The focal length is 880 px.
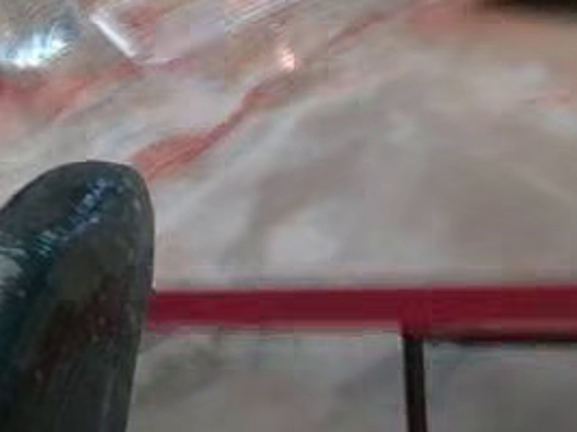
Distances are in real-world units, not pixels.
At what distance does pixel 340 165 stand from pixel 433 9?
4.34 inches

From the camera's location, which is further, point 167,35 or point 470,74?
point 167,35

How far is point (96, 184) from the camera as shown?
8.8 cm

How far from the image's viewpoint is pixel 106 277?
3.12 inches

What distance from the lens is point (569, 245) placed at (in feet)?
0.660

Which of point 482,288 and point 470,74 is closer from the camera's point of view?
point 482,288

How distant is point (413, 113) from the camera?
0.275m

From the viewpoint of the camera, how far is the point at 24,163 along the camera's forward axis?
0.329 m

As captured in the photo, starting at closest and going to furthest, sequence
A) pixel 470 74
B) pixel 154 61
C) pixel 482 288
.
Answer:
pixel 482 288 → pixel 470 74 → pixel 154 61

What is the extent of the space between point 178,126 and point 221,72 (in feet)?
0.136

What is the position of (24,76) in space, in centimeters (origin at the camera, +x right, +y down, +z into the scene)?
(-11.8, -6.2, 40.8)

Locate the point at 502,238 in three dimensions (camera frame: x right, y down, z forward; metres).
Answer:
(0.053, 0.006, 0.211)

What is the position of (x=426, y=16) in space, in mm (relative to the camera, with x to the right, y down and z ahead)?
(54, -77, 336)

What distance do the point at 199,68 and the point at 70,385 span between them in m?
0.297

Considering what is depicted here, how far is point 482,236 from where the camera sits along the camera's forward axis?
0.214 metres

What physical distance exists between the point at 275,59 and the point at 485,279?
0.169 m

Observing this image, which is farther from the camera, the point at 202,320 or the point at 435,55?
the point at 435,55

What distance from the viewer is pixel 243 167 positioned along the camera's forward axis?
0.277m

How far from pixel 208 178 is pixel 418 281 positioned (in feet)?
0.309

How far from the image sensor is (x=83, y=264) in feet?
0.244

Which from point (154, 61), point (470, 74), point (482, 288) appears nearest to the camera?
point (482, 288)

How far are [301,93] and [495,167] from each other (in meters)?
0.095

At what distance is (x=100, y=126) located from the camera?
337 millimetres
